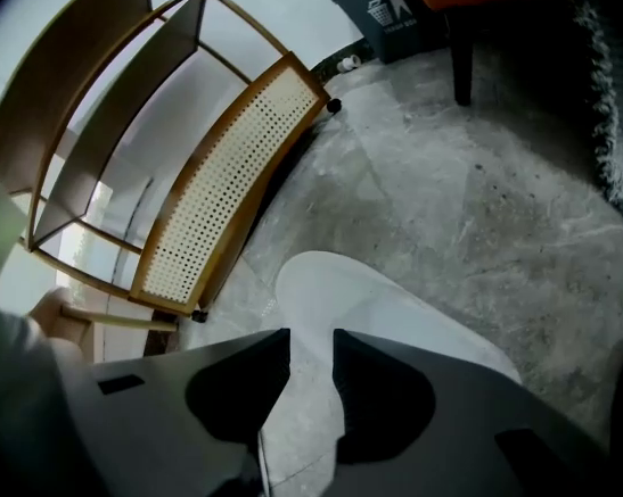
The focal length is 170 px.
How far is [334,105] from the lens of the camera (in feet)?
1.25

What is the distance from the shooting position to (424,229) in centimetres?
15.3

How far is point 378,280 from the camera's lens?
0.16m

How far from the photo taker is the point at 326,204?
265 millimetres

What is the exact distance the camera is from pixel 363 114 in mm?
313

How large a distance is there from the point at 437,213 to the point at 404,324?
0.372 feet

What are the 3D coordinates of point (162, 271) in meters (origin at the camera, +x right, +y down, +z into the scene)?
(-0.303, 0.046, 0.285)

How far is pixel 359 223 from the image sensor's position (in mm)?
209

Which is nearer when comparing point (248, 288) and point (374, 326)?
point (374, 326)

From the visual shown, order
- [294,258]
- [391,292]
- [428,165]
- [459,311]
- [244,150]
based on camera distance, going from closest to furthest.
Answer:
[459,311]
[391,292]
[428,165]
[294,258]
[244,150]

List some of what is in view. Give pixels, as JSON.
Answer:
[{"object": "dark bin", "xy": [386, 2]}]

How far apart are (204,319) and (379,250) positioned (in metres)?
0.44

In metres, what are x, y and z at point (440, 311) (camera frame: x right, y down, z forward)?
(0.106, 0.052, 0.118)

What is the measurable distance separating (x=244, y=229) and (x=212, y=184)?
0.377ft

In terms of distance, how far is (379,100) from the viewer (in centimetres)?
30.0

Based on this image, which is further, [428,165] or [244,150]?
[244,150]

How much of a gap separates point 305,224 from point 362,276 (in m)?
0.14

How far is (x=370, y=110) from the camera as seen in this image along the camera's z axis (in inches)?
11.94
